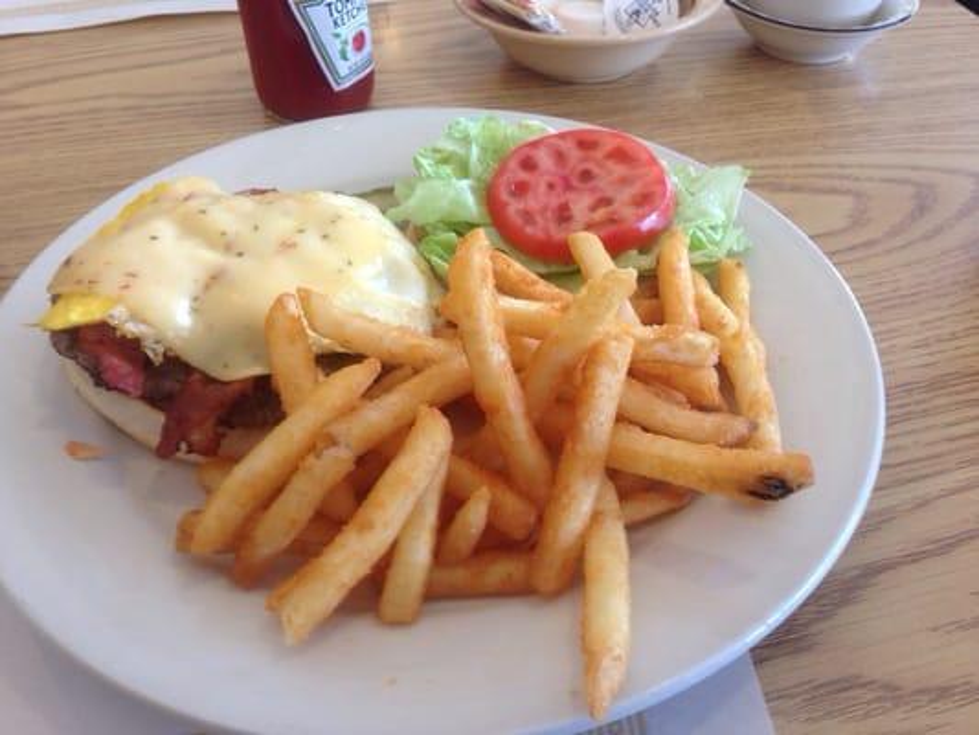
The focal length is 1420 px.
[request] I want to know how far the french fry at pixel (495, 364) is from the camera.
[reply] 440 mm.
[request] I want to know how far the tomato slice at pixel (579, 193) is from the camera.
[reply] 587 mm.
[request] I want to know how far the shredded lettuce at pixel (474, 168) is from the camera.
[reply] 610 mm.
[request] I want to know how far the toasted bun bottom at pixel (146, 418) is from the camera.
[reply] 501 mm.
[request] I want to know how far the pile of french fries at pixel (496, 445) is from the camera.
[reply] 459 mm.
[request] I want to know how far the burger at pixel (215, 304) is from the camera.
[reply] 495 mm.
